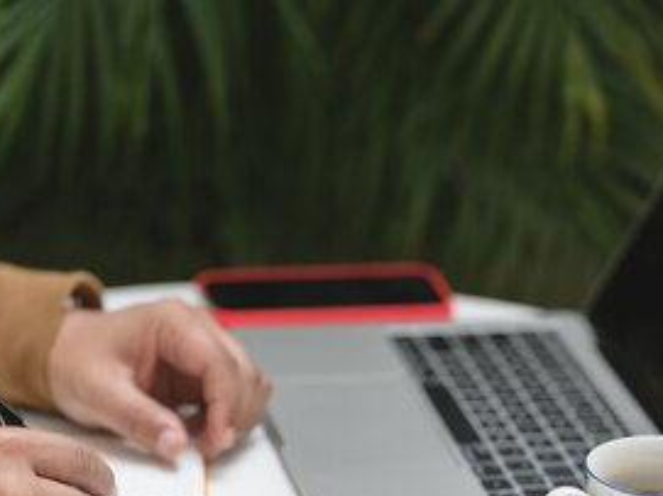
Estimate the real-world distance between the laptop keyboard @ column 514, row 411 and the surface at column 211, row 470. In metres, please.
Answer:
0.2
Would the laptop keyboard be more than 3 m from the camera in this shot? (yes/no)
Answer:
no
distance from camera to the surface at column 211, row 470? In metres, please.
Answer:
1.5
